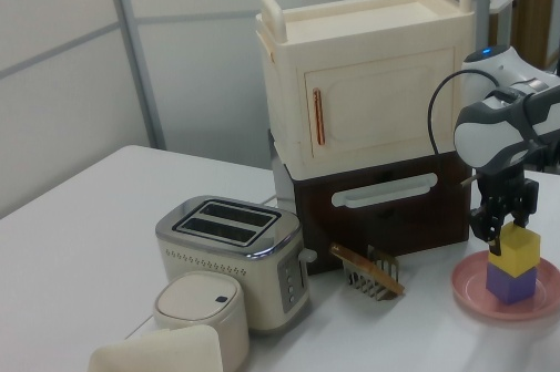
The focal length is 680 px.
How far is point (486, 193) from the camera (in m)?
1.105
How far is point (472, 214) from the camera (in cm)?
111.4
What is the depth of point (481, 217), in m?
1.106
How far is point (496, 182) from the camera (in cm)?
108.0
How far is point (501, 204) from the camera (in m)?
1.117
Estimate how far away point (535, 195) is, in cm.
115.6
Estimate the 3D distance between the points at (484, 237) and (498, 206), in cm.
5.7
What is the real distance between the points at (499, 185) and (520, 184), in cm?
3.8
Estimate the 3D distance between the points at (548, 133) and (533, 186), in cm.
33.9
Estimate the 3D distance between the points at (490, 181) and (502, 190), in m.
0.026
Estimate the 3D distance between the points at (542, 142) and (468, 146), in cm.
11.4
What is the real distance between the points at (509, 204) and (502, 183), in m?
0.067
